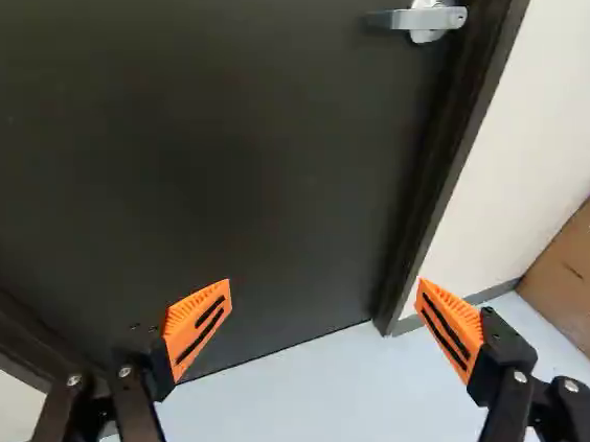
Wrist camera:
Distance of the door handle at [422, 16] from the lens? approximately 13.0 inches
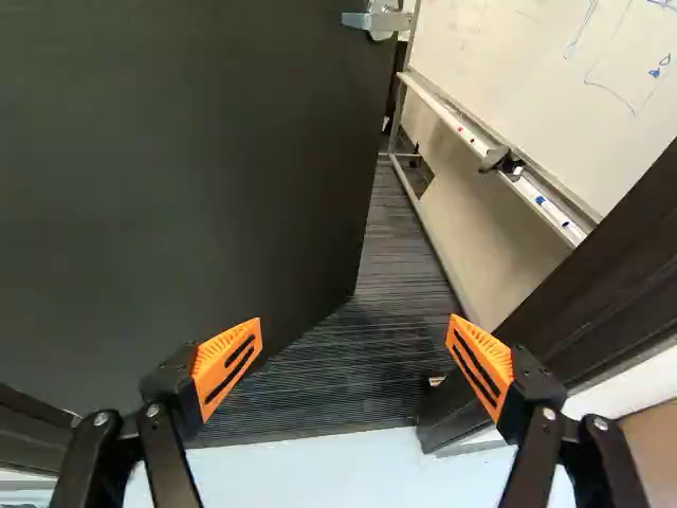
Distance of point [199, 323] from the lens? approximately 24.6 inches
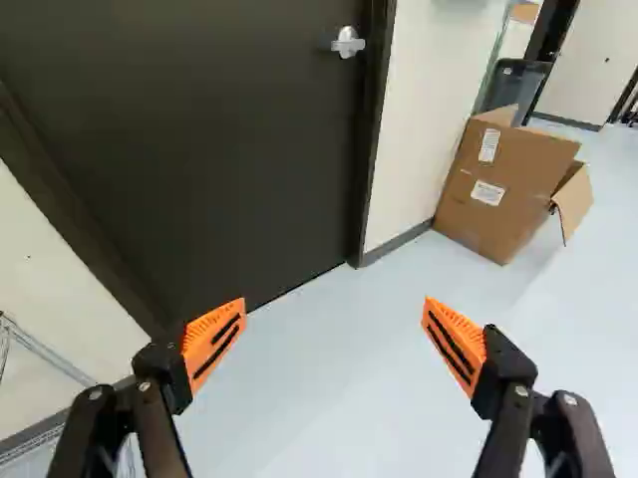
Distance of point [71, 385] from the lens? approximately 26.9 inches
